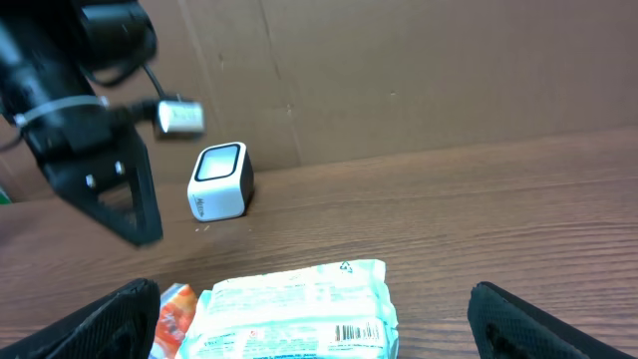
Of the surface at (134,73) and the surface at (303,80), the camera is closer to the surface at (134,73).
Of the surface at (199,340) and the surface at (258,240), the one in front from the camera's view is the surface at (199,340).
In the real scene, the surface at (258,240) and the surface at (303,80) are separated by 11.8 inches, point to point.
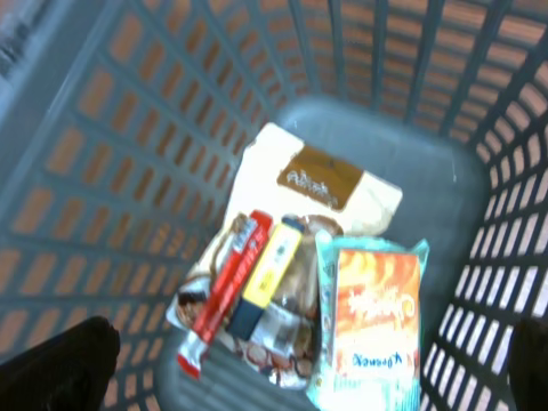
Of the surface at (106,262) and the surface at (246,83), the camera is closer to the surface at (106,262).
In the real scene, the surface at (467,56) and the surface at (125,319) are separated by 12.5 inches, point to point.
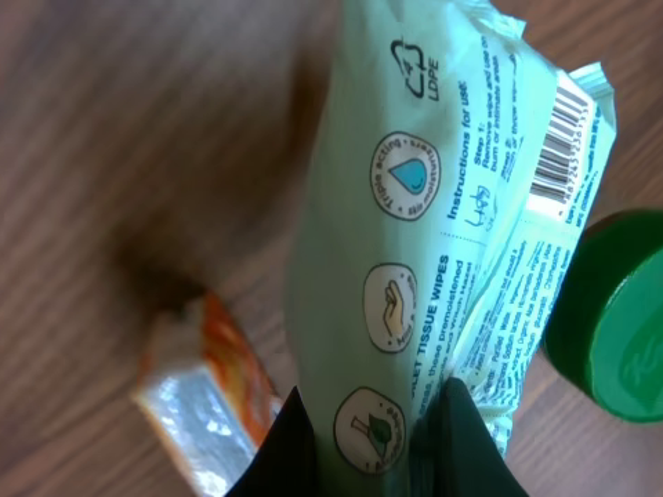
Of the surface at (325,189) and the surface at (104,214), the camera is closer to the surface at (325,189).
In the real scene, the surface at (287,467) and the surface at (213,256) are separated by 5.2 inches, point to point.
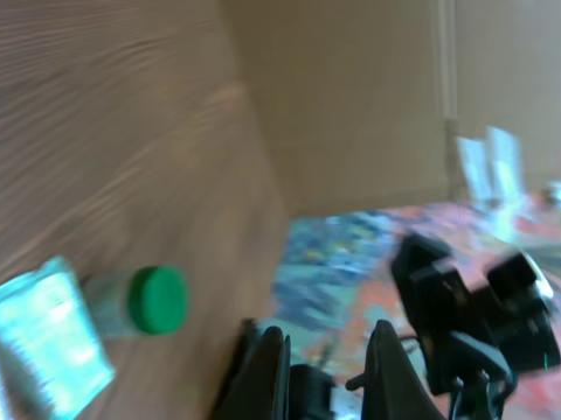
Of the surface at (548,364) and the surface at (455,142), the camera is closer to the surface at (548,364).
In the real scene, the surface at (43,18) and the surface at (528,84) are separated by 34.4 inches, point to point.
